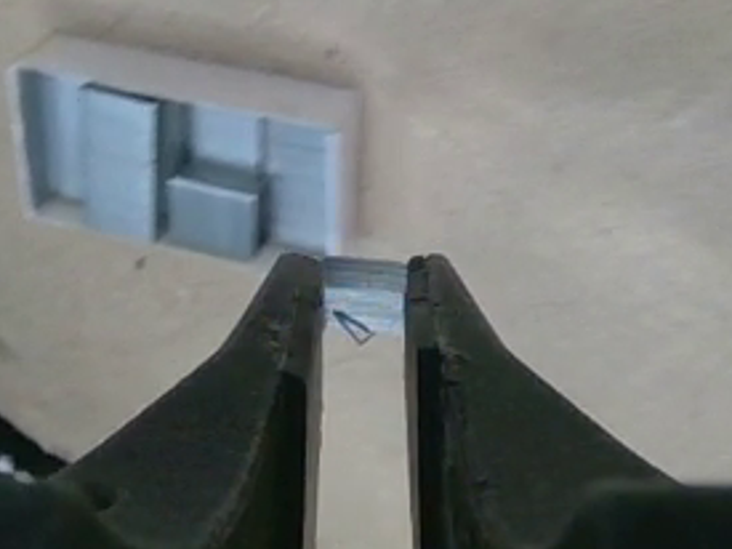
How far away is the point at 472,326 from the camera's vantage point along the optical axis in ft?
0.382

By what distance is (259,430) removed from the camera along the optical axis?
0.090 m

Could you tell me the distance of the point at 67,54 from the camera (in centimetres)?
18.3

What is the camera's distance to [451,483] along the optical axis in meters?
0.079

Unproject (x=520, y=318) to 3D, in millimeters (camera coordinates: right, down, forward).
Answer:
(26, 7, 197)

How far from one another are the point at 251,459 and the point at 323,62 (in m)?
0.106

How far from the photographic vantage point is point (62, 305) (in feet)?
0.748

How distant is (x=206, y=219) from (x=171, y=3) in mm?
35

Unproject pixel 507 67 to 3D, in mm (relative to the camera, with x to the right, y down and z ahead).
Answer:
(21, -31, 170)

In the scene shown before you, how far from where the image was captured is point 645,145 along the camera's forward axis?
6.72 inches

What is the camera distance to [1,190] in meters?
0.214

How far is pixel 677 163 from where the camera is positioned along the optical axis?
0.171 m

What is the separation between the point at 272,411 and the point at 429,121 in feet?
0.306

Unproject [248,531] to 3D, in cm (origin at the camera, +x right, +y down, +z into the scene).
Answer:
(-0.7, 1.4, 6.7)

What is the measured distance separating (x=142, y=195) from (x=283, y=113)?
30 millimetres

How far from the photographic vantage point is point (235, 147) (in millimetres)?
182
